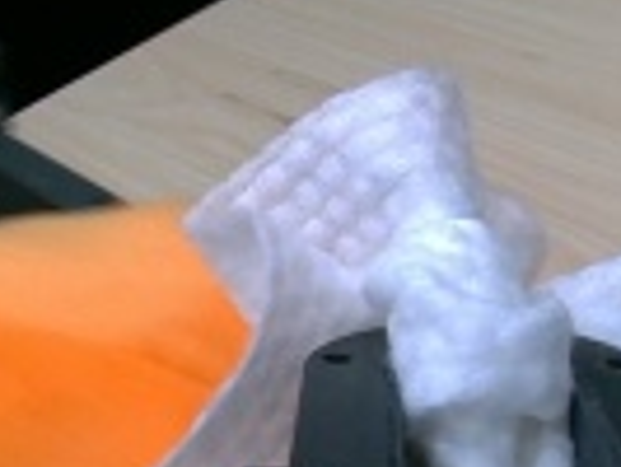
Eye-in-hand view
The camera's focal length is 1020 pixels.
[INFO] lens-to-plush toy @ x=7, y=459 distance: 115 millimeters
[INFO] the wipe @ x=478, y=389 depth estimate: 88 millimeters
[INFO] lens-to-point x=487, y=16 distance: 452 millimeters
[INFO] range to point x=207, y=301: 136 millimeters
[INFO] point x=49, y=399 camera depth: 118 millimeters
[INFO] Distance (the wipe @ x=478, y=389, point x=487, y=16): 385 millimeters
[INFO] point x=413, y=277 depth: 99 millimeters
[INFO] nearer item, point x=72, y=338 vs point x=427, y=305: point x=427, y=305
